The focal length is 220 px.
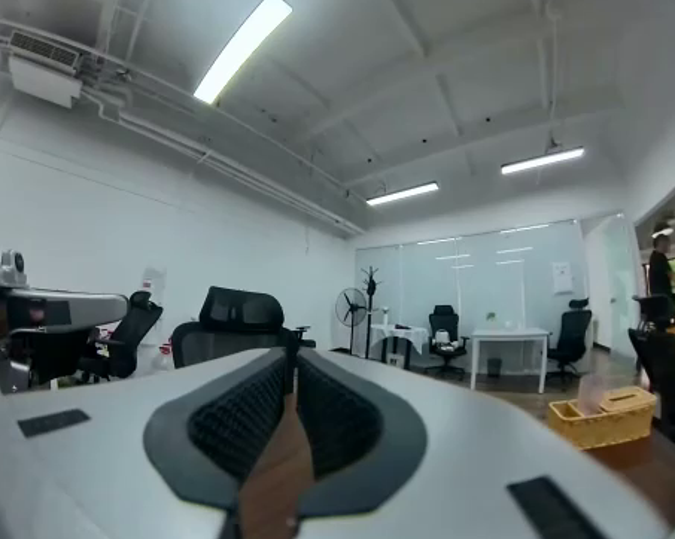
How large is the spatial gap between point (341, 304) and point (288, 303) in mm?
1351

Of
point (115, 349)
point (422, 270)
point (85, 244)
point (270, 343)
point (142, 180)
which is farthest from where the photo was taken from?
point (422, 270)

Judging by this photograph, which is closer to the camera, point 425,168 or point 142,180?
point 142,180

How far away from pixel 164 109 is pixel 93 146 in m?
1.01

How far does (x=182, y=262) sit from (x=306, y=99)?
2753 mm

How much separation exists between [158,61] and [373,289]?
14.445 feet

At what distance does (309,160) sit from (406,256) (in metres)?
2.62

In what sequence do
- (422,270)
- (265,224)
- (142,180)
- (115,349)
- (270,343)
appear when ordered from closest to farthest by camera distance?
(270,343) → (115,349) → (142,180) → (265,224) → (422,270)

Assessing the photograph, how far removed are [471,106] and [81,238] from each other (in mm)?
5149

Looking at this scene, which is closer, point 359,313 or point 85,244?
point 85,244

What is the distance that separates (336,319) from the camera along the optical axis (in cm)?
480.1

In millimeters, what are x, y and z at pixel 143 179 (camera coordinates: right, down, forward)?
(-2311, -1053, 1941)

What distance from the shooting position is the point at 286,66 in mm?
1980

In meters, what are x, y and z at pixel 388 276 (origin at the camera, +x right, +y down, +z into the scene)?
(1.023, 0.142, 4.620)

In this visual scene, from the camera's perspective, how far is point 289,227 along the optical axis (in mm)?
3917

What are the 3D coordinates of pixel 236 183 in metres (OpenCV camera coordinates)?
(-1.529, -1.307, 3.035)

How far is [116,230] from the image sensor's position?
5.687ft

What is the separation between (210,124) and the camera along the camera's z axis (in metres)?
2.38

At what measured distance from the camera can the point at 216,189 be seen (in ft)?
9.07

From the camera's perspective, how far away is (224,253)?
112.28 inches

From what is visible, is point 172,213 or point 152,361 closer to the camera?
point 152,361

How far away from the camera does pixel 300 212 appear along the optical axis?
13.663ft

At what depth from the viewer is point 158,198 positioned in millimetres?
2113
